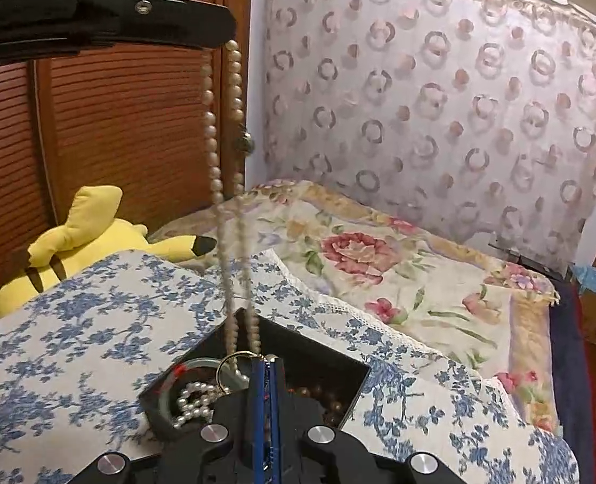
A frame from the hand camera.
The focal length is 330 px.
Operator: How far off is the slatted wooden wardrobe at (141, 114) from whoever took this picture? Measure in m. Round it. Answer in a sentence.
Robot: In this image, the depth of the slatted wooden wardrobe at (141, 114) is roughly 0.91 meters.
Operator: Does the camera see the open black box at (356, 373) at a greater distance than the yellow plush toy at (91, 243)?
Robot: No.
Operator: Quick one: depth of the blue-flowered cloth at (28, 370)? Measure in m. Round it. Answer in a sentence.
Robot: The scene depth at the blue-flowered cloth at (28, 370) is 0.24 meters.
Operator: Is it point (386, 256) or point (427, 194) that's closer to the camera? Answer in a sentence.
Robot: Comparing point (386, 256) with point (427, 194), the nearer to the camera is point (386, 256).
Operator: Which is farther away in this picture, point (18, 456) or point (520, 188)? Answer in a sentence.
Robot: Checking point (18, 456) against point (520, 188), the farther from the camera turns out to be point (520, 188).
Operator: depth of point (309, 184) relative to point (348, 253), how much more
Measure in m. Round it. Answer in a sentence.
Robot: The depth gap between point (348, 253) and the farther point (309, 184) is 0.37 meters.
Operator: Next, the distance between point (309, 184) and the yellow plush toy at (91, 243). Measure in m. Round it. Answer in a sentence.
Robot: Going straight from point (309, 184) to the yellow plush toy at (91, 243) covers 1.01 meters.
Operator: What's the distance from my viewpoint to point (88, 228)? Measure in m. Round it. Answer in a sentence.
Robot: Along the camera's viewing axis, point (88, 228) is 0.58 meters out.
